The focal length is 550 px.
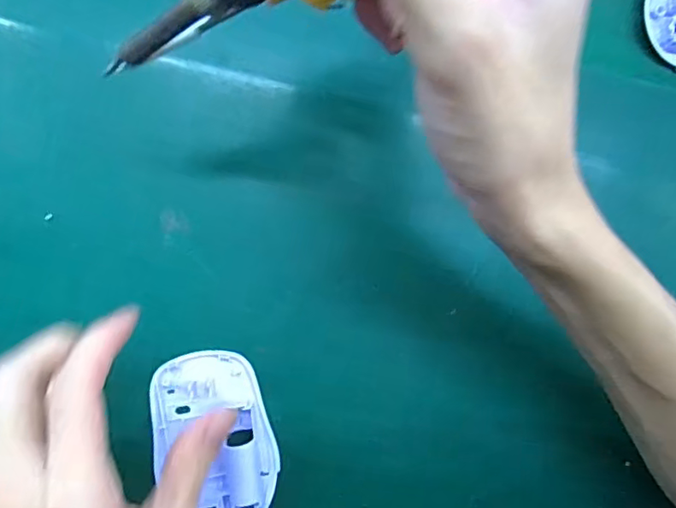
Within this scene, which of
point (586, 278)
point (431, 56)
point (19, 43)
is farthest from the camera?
point (19, 43)

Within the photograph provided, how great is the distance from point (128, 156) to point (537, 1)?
214mm

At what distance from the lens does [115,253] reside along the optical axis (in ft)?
0.956

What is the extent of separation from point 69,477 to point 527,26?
0.684 feet

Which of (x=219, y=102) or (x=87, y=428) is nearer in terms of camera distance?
(x=87, y=428)

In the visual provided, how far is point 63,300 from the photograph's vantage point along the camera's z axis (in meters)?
0.289

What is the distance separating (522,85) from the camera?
15.5 centimetres

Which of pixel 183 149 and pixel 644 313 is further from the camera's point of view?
pixel 183 149

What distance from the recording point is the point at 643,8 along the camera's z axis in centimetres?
32.0

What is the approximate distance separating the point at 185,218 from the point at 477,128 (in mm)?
186

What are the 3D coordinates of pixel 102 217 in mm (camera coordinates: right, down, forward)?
(-120, -18, 291)

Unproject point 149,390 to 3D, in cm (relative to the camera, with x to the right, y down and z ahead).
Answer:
(-9.8, 7.2, 28.9)

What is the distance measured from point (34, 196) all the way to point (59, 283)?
0.046 metres

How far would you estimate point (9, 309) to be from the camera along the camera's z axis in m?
0.289

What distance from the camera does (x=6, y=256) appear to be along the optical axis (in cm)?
29.0

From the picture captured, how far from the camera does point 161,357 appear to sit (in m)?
0.292

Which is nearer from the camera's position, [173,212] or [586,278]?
[586,278]

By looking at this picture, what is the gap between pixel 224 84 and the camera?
295 mm

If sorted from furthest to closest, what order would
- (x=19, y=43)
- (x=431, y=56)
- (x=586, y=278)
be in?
(x=19, y=43), (x=586, y=278), (x=431, y=56)

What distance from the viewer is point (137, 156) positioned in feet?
0.959

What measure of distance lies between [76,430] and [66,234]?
4.86 inches

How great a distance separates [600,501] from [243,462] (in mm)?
218

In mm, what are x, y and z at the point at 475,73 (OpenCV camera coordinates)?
(36, -47, 146)
